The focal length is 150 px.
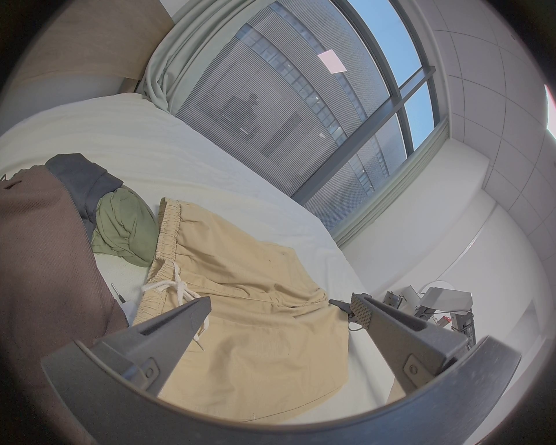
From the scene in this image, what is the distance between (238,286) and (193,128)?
1.147m

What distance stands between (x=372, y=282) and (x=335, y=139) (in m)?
1.834

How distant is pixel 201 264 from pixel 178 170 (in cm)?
32.5

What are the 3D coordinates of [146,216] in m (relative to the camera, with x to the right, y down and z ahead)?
(-0.204, -0.010, 0.188)

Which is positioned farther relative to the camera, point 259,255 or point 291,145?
point 291,145

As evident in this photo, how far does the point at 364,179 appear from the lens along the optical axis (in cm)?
159.5

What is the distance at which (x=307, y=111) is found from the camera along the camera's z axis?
103.9cm

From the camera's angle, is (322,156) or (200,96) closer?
(200,96)

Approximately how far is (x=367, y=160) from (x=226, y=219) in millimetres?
1679

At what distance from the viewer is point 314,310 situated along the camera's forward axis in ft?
1.194

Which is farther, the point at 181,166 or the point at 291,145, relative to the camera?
the point at 291,145

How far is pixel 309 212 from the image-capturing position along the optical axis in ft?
5.368

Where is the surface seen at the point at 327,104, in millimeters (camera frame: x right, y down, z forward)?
(421, -1004, 1029)

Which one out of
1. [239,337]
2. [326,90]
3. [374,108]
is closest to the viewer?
[239,337]

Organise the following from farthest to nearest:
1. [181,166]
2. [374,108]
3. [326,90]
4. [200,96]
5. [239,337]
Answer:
[374,108] > [326,90] > [200,96] > [181,166] > [239,337]

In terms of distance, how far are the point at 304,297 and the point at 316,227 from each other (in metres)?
0.946

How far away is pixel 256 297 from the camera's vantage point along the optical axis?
26.8cm

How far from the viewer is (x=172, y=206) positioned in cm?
22.4

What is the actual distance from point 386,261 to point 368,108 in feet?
6.019

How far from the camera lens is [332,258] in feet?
3.001

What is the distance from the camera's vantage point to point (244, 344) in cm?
18.7

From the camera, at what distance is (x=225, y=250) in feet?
0.833

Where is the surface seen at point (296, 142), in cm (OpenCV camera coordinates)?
(16.1, -69.6, 120.5)
